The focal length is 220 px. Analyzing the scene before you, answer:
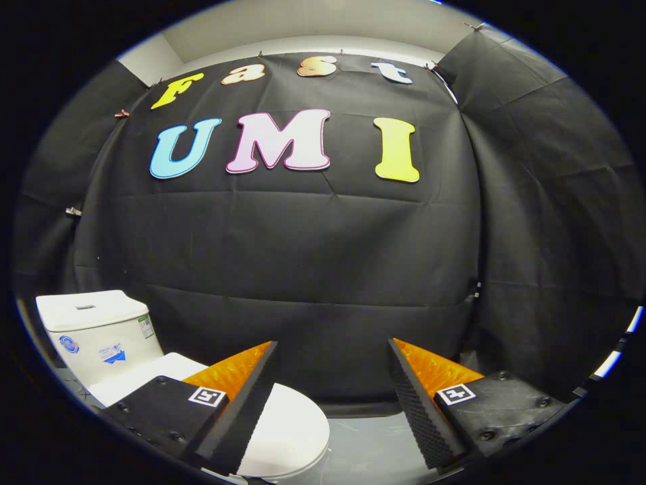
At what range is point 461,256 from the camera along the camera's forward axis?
0.671 m

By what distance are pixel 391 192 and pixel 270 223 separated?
1.356 ft

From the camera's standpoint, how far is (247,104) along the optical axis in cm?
73.2

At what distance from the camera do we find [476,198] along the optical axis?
2.229 feet

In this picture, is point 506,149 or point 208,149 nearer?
point 506,149

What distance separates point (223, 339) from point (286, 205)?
21.99 inches

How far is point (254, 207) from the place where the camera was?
27.09 inches

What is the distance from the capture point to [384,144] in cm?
71.0

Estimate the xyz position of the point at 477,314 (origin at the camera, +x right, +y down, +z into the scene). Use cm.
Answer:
(56.8, 30.2, 62.8)

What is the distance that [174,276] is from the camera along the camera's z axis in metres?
0.642

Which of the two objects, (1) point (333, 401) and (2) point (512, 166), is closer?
(2) point (512, 166)

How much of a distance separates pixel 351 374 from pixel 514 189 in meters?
0.921

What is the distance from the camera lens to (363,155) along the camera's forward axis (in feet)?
2.318

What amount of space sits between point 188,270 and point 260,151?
53.4 centimetres

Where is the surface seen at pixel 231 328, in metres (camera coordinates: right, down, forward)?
(-0.305, 0.319, 0.633)

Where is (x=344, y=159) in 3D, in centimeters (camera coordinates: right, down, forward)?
(7.1, -32.8, 70.6)

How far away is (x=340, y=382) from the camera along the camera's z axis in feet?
2.069

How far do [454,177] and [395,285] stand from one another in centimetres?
51.7

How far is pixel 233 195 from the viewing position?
0.691m

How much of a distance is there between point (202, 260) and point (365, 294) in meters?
0.550
